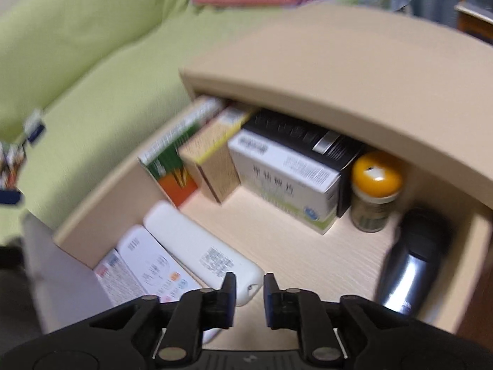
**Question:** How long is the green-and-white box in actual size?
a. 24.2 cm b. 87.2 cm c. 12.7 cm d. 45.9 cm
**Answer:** c

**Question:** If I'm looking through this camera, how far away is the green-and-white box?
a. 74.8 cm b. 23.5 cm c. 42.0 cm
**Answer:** b

